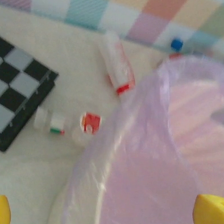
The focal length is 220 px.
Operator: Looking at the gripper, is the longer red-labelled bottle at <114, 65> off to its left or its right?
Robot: right
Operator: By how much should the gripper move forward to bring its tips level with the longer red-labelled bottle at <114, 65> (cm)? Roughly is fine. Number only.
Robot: 44
